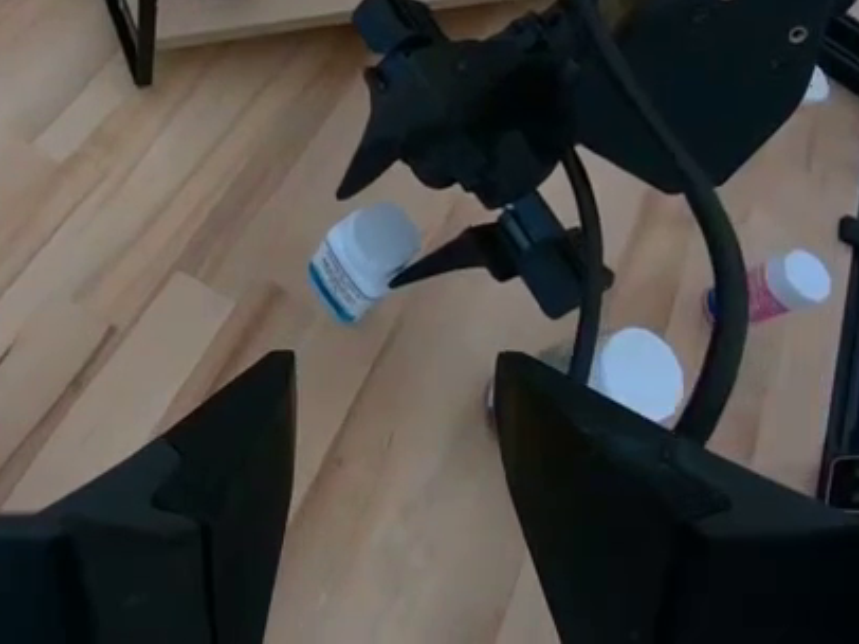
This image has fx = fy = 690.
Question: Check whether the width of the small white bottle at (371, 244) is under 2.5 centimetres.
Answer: No

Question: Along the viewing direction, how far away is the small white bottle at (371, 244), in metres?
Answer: 0.371 metres

